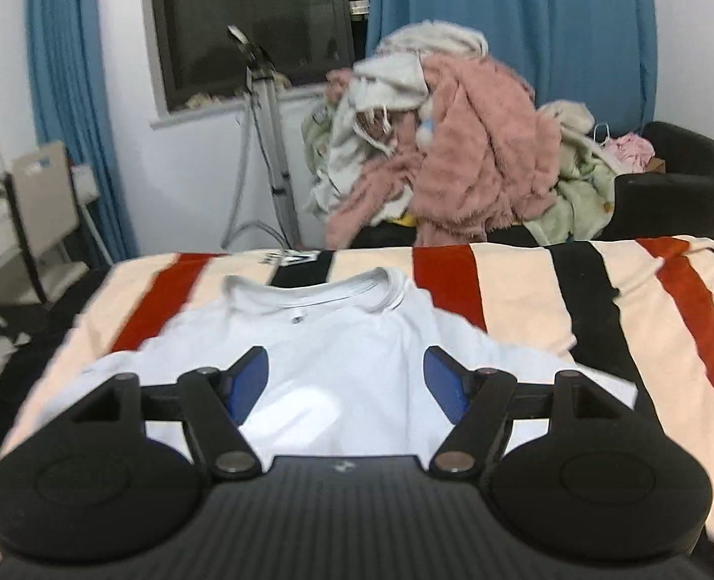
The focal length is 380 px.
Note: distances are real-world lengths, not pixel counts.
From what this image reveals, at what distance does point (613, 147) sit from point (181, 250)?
2.016 m

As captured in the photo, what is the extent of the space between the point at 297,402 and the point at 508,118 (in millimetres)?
948

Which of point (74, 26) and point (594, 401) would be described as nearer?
point (594, 401)

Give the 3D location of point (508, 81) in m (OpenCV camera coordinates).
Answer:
(0.475, -0.635, 0.961)

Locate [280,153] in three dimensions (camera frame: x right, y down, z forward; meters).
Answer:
(-0.280, -0.503, 1.298)

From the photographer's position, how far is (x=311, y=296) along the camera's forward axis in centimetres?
49.5

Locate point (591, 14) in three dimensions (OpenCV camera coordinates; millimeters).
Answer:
(1053, -1179, 1062)

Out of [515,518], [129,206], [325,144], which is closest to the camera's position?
[515,518]

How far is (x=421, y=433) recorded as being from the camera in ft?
0.999

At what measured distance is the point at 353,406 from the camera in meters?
0.347

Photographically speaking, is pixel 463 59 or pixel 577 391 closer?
pixel 577 391

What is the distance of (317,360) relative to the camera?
0.403 meters

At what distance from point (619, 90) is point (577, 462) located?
1.931 metres

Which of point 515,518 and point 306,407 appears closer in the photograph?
point 515,518

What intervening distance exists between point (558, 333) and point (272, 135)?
1164 mm

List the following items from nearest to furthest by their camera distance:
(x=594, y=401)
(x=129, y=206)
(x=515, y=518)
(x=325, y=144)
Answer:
(x=515, y=518) < (x=594, y=401) < (x=325, y=144) < (x=129, y=206)

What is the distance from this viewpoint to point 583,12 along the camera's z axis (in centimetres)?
106.4

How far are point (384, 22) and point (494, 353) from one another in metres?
1.337

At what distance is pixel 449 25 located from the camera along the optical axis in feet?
3.254

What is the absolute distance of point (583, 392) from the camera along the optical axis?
78 mm

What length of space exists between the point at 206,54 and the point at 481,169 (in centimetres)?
133.4

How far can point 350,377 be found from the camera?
37.9 centimetres

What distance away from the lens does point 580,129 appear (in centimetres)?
115.0
